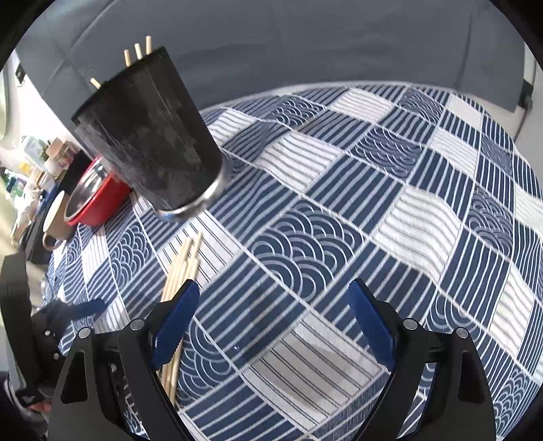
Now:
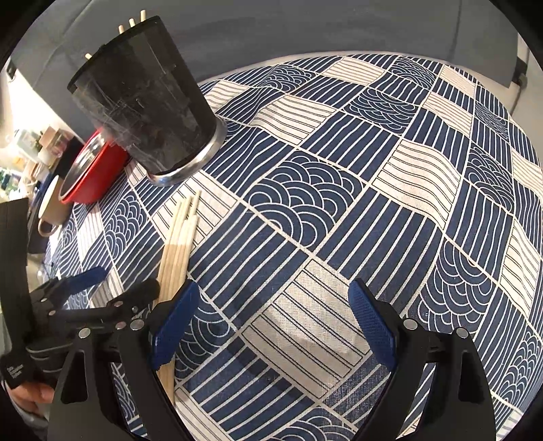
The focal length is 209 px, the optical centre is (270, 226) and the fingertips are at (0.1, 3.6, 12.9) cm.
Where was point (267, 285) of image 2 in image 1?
[266, 334]
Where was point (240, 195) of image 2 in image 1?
[244, 243]
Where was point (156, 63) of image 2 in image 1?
[160, 103]
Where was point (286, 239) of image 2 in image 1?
[286, 291]
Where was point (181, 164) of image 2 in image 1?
[186, 203]
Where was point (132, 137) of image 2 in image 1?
[137, 176]
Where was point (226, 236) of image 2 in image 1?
[230, 283]
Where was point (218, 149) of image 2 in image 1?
[223, 189]
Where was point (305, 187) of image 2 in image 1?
[307, 239]
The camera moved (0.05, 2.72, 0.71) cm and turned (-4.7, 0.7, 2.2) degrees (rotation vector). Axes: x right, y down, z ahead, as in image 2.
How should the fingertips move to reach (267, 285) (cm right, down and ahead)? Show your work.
In image 1: (266, 334)
Lens distortion: too large to triangulate
Depth ≈ 14.0 cm
Right of the camera = (x - centre x) * depth / focal length = (267 - 270) * 14.0 / 209 = -0.2 cm
Down from the camera = (y - centre y) * depth / focal length = (285 - 226) * 14.0 / 209 = 4.0 cm
Offset = (right, down, depth) - fingertips = (-0.2, 4.0, 14.0) - (0.1, 3.6, 12.9) = (-0.3, 0.4, 1.1) cm
If I closed now, would that point be between the fingertips? maybe
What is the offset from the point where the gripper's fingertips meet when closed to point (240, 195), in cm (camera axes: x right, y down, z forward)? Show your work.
In image 1: (244, 243)
Lens distortion: small
Corrected for the turn = (244, 243) rotated by (4.7, -0.7, -2.2) degrees = (242, 227)
Parallax in y = 227 - 195 = 32 px
Pixels from centre = 227 - 226 = 1 px
Depth = (focal length * move down - pixels from centre * move ahead) / parallax = (209 * 2.72 - 1 * 0.71) / 32 = (568.48 - 0.71) / 32 = 567.77 / 32 = 17.7 cm
Right of the camera = (x - centre x) * depth / focal length = (240 - 270) * 17.7 / 209 = -2.5 cm
Down from the camera = (y - centre y) * depth / focal length = (195 - 226) * 17.7 / 209 = -2.6 cm
Offset = (right, down, depth) - fingertips = (-2.5, -2.6, 17.7) - (0.1, 3.6, 12.9) = (-2.6, -6.2, 4.8) cm
If I closed now, would that point be between the fingertips? no
